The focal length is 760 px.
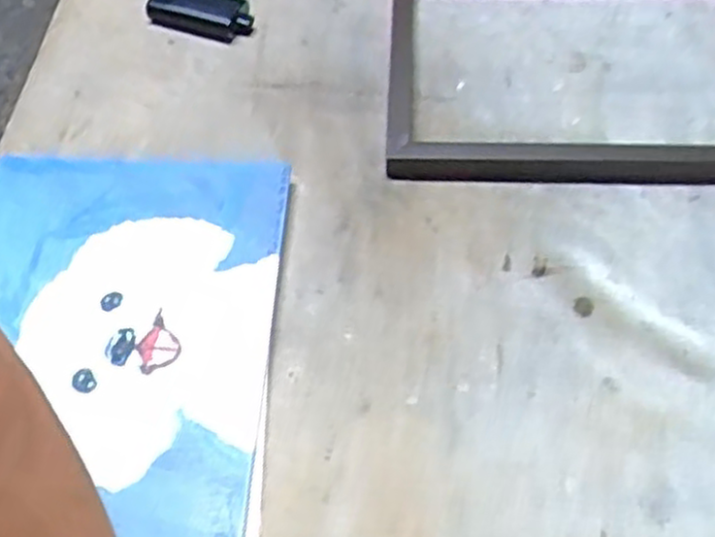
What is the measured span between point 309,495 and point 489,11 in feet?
1.626

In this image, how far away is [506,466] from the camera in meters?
0.469

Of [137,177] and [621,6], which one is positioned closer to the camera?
[137,177]

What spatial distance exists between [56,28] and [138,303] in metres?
0.324

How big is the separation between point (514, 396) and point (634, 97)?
321 millimetres

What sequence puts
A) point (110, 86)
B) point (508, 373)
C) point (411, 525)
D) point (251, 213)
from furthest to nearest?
point (110, 86) > point (251, 213) > point (508, 373) > point (411, 525)

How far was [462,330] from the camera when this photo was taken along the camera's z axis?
527mm

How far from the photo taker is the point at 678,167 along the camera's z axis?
592 millimetres

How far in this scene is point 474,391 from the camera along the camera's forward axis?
0.499 metres

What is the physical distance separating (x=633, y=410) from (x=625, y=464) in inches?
1.51

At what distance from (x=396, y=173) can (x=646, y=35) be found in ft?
0.961

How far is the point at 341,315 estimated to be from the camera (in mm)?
539

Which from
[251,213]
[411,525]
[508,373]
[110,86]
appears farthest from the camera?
[110,86]

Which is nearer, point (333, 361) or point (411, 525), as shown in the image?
point (411, 525)

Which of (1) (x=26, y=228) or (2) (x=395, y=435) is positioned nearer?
(2) (x=395, y=435)

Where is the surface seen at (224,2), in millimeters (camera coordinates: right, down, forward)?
(-123, -247, 714)

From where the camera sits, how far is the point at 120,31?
710 millimetres

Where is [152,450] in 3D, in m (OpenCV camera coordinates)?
(-0.126, 0.112, 0.473)

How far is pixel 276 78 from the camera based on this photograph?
678mm

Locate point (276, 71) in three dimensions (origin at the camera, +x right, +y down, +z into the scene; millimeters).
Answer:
(-71, -175, 679)

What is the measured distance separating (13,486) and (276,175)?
0.381 metres

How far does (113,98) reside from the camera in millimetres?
666

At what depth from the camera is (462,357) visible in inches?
20.17
